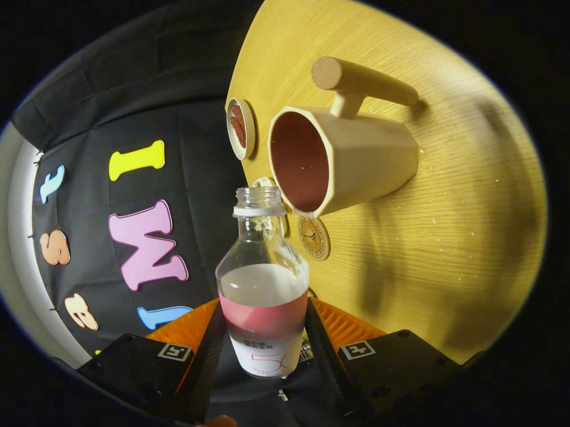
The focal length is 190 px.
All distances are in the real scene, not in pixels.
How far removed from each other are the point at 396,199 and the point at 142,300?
0.868m

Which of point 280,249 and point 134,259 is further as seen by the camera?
point 134,259

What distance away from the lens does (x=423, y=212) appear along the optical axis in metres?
0.155

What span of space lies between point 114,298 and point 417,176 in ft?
3.291

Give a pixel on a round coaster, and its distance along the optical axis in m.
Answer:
[314,238], 0.354 m

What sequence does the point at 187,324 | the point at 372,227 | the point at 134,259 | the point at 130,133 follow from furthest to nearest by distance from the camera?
1. the point at 130,133
2. the point at 134,259
3. the point at 372,227
4. the point at 187,324

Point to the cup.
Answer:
(344, 161)

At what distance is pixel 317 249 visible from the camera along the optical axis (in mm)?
354

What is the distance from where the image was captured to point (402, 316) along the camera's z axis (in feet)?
0.616

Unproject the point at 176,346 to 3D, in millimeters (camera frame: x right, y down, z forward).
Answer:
(-47, 68, 56)

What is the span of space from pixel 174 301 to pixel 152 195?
493 millimetres

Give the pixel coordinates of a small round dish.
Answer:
(241, 128)

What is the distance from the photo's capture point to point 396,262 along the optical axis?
19.8cm

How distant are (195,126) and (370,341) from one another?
3.291 ft

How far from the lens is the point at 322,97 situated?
0.240 meters

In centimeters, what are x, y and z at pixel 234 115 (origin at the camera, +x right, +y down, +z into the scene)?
(-16.5, -38.7, 57.4)

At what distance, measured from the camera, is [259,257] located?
0.337 ft

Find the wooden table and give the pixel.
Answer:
[464,225]

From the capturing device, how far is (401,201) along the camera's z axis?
0.179 meters

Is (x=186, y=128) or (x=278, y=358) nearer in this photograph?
(x=278, y=358)

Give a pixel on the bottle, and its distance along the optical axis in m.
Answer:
[263,284], 0.096 m

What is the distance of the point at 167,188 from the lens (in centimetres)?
67.4
